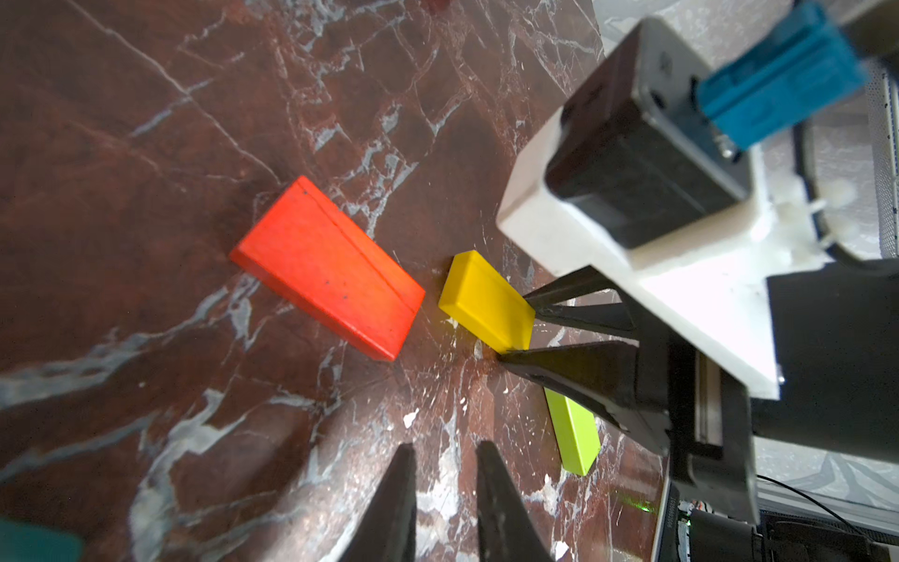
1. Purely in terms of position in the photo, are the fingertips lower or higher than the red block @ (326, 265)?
In the photo, the fingertips appear lower than the red block @ (326, 265).
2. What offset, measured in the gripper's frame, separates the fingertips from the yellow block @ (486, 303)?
1.9 centimeters right, 0.9 centimeters up and 7.0 centimeters forward from the fingertips.
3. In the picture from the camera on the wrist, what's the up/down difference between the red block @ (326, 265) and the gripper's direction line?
Go 4.7 centimeters up.
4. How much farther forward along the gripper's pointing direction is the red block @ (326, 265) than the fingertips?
2.9 centimeters from the fingertips.
